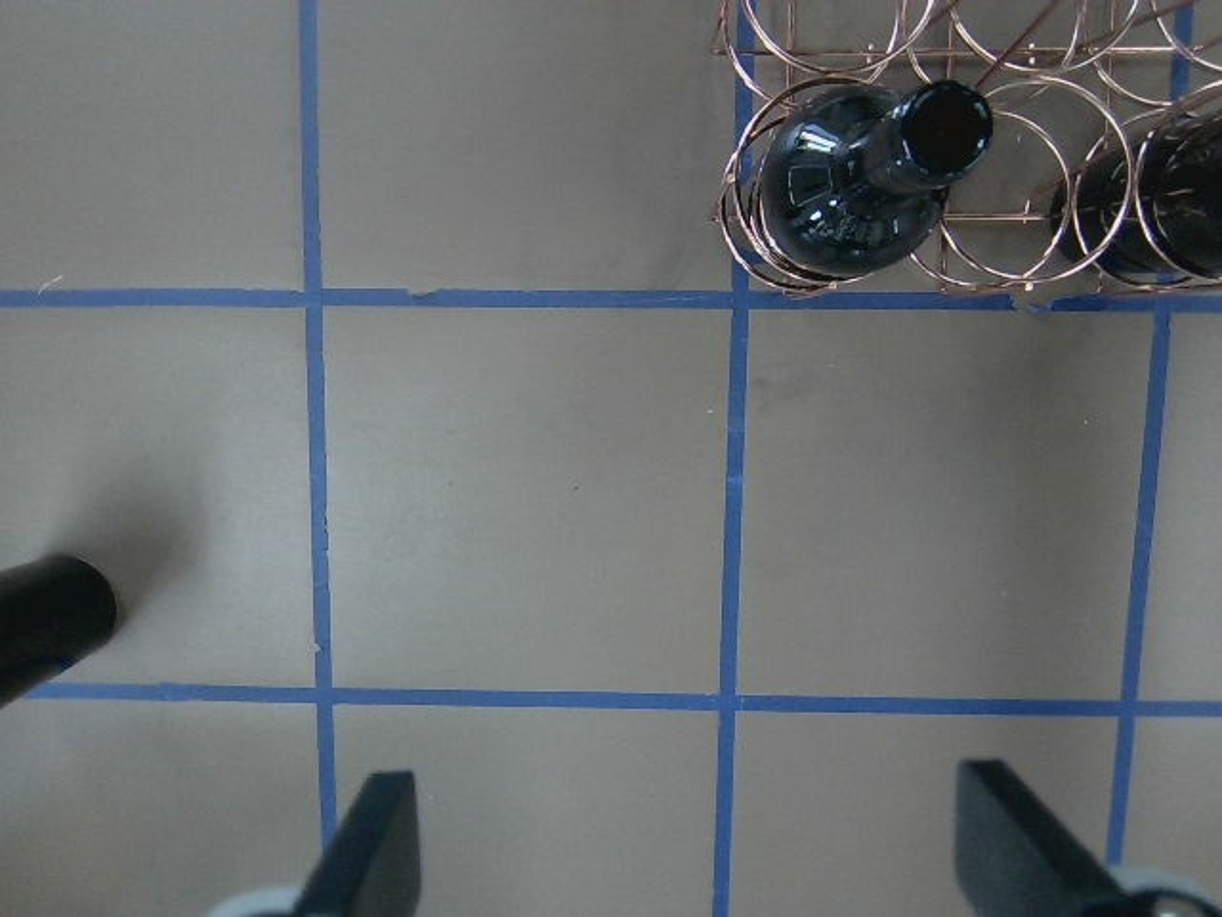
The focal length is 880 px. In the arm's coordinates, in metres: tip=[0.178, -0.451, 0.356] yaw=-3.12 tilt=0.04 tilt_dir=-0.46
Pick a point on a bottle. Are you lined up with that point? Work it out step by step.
Bottle: pixel (860, 167)
Where the gripper would land: (661, 512)
Offset right in the picture ≈ 0.065 m
Offset up in the picture ≈ 0.144 m
Picture right, in the arm's axes = (cos(yaw), sin(yaw)) = (cos(-3.12), sin(-3.12)) = (-1.000, -0.022)
Picture up, in the arm's axes = (-sin(yaw), cos(yaw)) = (0.022, -1.000)
Move = offset right · picture right + offset up · picture up = 0.065 · (-1.000, -0.022) + 0.144 · (0.022, -1.000) = (-0.062, -0.145) m
New position = tip + move = (0.178, -0.451) + (-0.062, -0.145) = (0.116, -0.596) m
Length of the move = √((-0.062)² + (-0.145)²) = 0.158 m
Lined up (within 0.02 m)? 0.158 ≥ 0.02, so no
